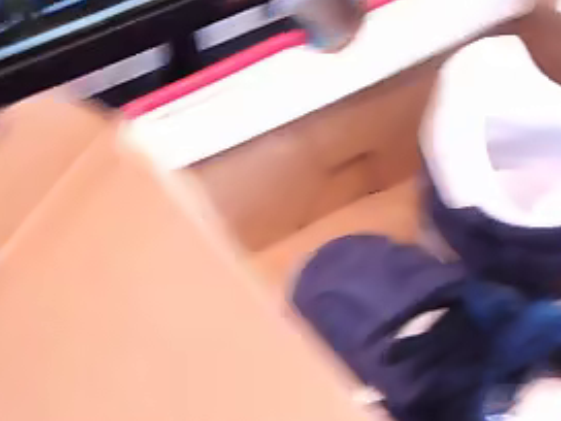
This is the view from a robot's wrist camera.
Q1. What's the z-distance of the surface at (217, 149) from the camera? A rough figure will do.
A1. around 42 cm

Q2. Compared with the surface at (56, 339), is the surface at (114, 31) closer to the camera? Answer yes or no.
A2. no

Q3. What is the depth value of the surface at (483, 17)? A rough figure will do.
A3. around 46 cm

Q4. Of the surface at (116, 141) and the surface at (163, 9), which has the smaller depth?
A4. the surface at (116, 141)

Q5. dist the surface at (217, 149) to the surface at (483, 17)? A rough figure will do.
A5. around 14 cm

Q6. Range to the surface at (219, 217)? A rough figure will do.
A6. around 45 cm

